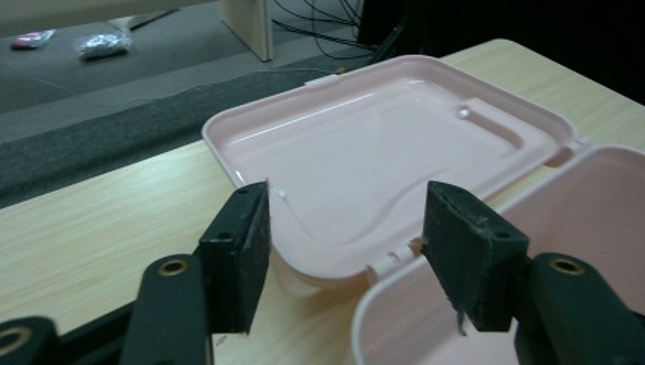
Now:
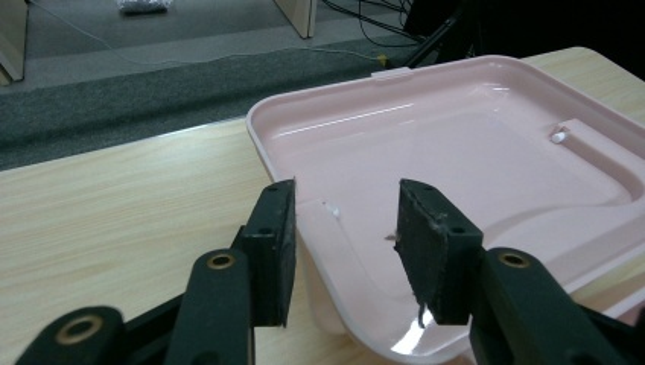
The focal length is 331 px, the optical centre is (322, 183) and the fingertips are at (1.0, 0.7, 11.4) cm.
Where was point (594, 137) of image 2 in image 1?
[489, 110]
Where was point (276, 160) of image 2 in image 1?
[232, 164]
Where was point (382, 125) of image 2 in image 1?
[320, 124]
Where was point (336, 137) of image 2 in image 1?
[282, 138]
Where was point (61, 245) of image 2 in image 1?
[55, 267]
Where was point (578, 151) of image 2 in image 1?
[478, 122]
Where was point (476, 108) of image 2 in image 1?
[400, 100]
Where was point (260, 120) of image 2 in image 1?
[215, 133]
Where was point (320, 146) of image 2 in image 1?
[269, 147]
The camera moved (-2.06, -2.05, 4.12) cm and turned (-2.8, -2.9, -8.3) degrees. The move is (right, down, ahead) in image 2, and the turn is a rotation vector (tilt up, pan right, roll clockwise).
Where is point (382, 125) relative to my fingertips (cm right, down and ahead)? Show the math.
In image 1: (320, 124)
Lens distortion: small
Corrected for the turn = (320, 124) rotated by (2.8, 2.9, 8.3) degrees = (347, 109)
Parallax in x = 347 − 382 = -35 px
Pixels from centre = 347 − 322 = 25 px
Depth = (focal length × move right − pixels from centre × move ahead) / parallax = (331 × (-2.06) − 25 × 4.12) / (-35) = (-681.86 − 103) / (-35) = -784.86 / (-35) = 22.4 cm
Right of the camera = (x − centre x) × depth / focal length = (382 − 322) × 22.4 / 331 = 4.1 cm
Down from the camera = (y − centre y) × depth / focal length = (125 − 183) × 22.4 / 331 = -3.9 cm
From the fingertips = (right, down, depth) − fingertips = (4.1, -3.9, 22.4) − (1.0, 0.7, 11.4) = (3.1, -4.6, 11.0) cm
Would the fingertips close on that exact spot? no
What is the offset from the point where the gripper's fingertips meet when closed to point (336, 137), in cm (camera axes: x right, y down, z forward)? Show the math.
In image 1: (282, 138)
Lens distortion: small
Corrected for the turn = (282, 138) rotated by (2.8, 2.9, 8.3) degrees = (307, 118)
Parallax in x = 307 − 336 = -29 px
Pixels from centre = 307 − 322 = -15 px
Depth = (focal length × move right − pixels from centre × move ahead) / parallax = (331 × (-2.06) − (-15) × 4.12) / (-29) = (-681.86 − (-61.8)) / (-29) = -620.06 / (-29) = 21.4 cm
Right of the camera = (x − centre x) × depth / focal length = (336 − 322) × 21.4 / 331 = 0.9 cm
Down from the camera = (y − centre y) × depth / focal length = (137 − 183) × 21.4 / 331 = -3.0 cm
From the fingertips = (right, down, depth) − fingertips = (0.9, -3.0, 21.4) − (1.0, 0.7, 11.4) = (-0.1, -3.7, 10.0) cm
Would the fingertips close on that exact spot? no
